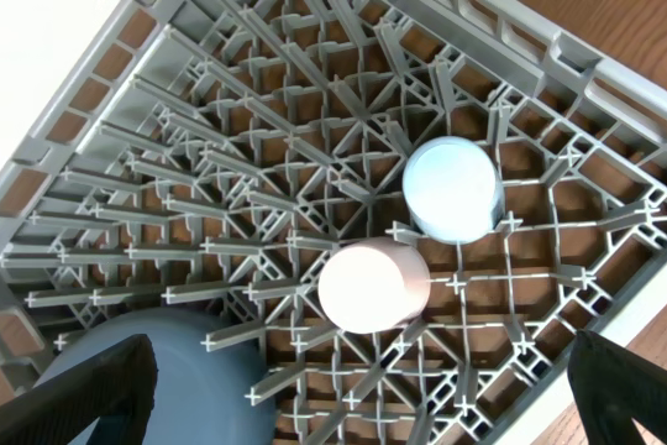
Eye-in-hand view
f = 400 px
The pink cup at pixel (373, 288) sits 166 mm from the gripper's fingertips.
